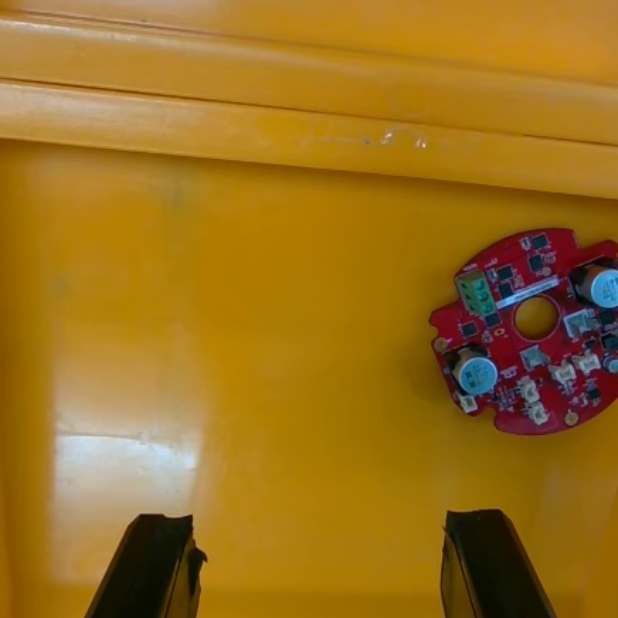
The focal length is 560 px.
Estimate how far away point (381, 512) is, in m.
0.275
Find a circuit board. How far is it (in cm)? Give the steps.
Pixel: (539, 330)
Edge pixels: (507, 238), (574, 426)
Size in pixels = √((574 − 507)² + (426 − 238)²) = 200 px
Actual size ≈ 8.9 cm
Depth = focal length × actual size / size in pixels = 560 × 8.9 / 200 = 24.9 cm
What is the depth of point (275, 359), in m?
0.243
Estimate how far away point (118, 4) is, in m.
0.196
